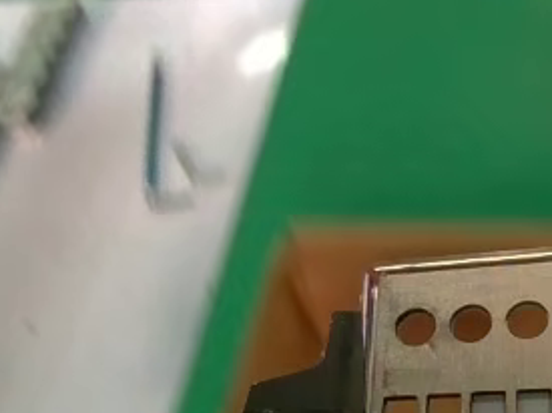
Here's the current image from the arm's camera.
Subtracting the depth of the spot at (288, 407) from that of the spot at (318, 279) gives 15.3 centimeters.
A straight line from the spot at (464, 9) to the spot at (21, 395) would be 28.3 centimeters long.
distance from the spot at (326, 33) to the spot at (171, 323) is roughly 15.9 centimeters
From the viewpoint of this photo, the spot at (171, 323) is 44.0 centimeters away.
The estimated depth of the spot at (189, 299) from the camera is 44.6 centimeters.
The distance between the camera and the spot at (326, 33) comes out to 42.3 centimeters.
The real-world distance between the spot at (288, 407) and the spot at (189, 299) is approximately 31.7 centimeters.
